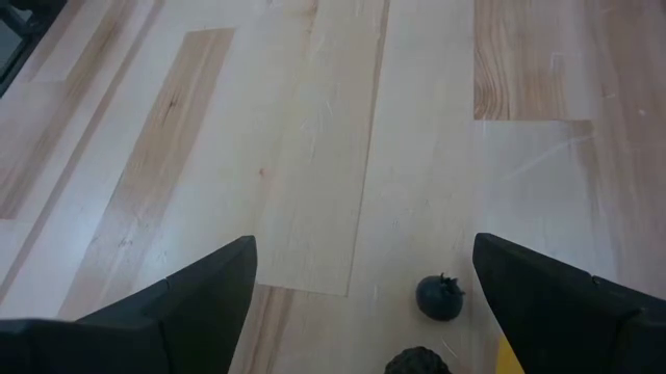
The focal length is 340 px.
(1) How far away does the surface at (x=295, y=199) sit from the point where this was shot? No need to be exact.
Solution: 15 cm
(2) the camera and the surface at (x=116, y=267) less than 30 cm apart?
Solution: Yes
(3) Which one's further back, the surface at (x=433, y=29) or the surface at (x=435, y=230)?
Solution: The surface at (x=433, y=29)
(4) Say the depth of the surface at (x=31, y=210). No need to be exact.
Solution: 19 cm
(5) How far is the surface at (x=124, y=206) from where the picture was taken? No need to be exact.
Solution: 17 cm
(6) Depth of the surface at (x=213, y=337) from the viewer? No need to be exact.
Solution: 8 cm
